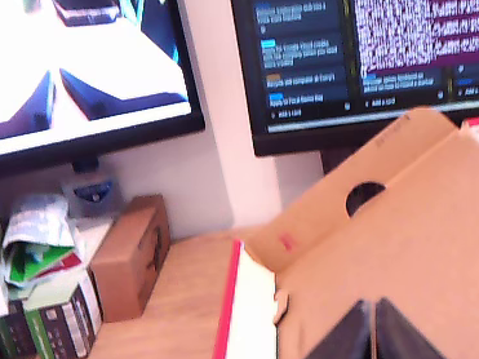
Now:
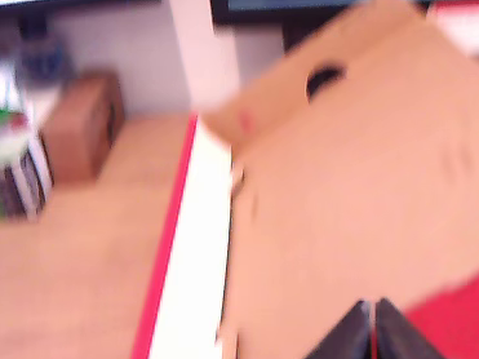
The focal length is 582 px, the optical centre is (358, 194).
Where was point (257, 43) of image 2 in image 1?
[296, 158]
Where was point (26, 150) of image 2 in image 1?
[76, 285]
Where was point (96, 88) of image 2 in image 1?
[145, 218]
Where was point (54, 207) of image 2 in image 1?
[103, 341]
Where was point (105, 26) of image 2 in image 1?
[152, 154]
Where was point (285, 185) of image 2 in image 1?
[331, 311]
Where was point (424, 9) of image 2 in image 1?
[458, 120]
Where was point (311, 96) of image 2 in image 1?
[351, 213]
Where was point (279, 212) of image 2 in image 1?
hidden
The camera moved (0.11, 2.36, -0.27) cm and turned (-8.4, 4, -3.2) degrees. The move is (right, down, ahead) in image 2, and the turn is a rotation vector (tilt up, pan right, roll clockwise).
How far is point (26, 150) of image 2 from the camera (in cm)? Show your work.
In image 1: (76, 285)
Lens distortion: small
With the camera's turn undone = (76, 285) rotated by (8.4, -4, 3.2) degrees = (25, 183)
Parallax in y = 183 - 150 = 33 px
Pixels from centre = 183 - 194 = -11 px
Depth = (focal length * move down - pixels from centre * move ahead) / parallax = (582 * 2.36 - (-11) * (-0.27)) / 33 = (1373.52 - 2.97) / 33 = 1370.55 / 33 = 41.5 cm
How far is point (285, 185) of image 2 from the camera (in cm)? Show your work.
In image 1: (331, 311)
Lens distortion: small
With the camera's turn undone = (331, 311) rotated by (8.4, -4, 3.2) degrees = (287, 222)
Parallax in y = 222 - 185 = 37 px
Pixels from centre = 222 - 194 = 28 px
Depth = (focal length * move down - pixels from centre * move ahead) / parallax = (582 * 2.36 - 28 * (-0.27)) / 37 = (1373.52 - (-7.56)) / 37 = 1381.08 / 37 = 37.3 cm
